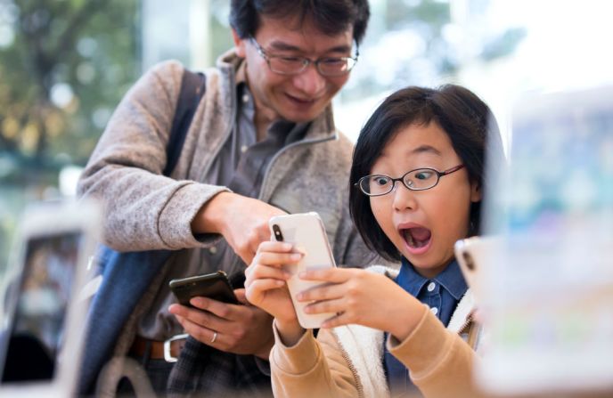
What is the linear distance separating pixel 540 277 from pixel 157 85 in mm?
1511

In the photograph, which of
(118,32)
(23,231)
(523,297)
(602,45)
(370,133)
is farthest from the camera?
(118,32)

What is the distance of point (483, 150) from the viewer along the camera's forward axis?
154 cm

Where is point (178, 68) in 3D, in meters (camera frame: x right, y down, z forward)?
(-0.33, -0.34, 2.06)

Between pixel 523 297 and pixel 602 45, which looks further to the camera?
pixel 602 45

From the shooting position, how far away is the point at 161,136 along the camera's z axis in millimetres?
1961

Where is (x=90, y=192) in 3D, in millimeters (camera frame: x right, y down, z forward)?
(-498, -14, 1831)

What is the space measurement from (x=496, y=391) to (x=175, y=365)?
1.17 metres

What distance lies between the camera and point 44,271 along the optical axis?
109 cm

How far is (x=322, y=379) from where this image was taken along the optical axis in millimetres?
1360

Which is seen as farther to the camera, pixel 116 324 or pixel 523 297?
pixel 116 324

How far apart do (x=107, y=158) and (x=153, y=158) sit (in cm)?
11

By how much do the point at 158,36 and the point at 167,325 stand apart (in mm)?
3639

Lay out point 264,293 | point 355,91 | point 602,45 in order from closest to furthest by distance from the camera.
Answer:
1. point 264,293
2. point 602,45
3. point 355,91

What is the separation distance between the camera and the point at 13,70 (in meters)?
5.50

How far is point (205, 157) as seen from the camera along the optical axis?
1.93 m

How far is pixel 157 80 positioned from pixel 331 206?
1.79 ft

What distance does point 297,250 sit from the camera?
1.28 meters

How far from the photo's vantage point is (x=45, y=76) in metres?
5.50

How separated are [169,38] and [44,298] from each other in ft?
13.9

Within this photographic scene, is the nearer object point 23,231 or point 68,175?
point 23,231

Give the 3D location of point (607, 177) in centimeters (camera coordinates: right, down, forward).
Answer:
(25, -2, 67)

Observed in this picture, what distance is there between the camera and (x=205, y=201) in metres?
1.61
